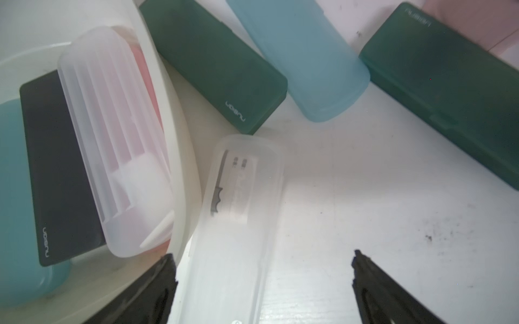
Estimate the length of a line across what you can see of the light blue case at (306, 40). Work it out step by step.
Actual size ~ 7.4 cm
Edge pixels: (272, 64), (330, 24)
Apparent size = sqrt((330 - 272)**2 + (64 - 24)**2) = 70 px
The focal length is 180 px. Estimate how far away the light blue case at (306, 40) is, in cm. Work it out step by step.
Distance from the camera = focal length * actual size / apparent size = 180 * 7.4 / 70 = 19.0 cm
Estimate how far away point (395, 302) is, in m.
0.06
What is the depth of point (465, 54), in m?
0.17
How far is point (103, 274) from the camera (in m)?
0.19
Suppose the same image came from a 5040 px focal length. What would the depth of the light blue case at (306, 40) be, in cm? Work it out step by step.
Distance from the camera = focal length * actual size / apparent size = 5040 * 7.4 / 70 = 532.8 cm
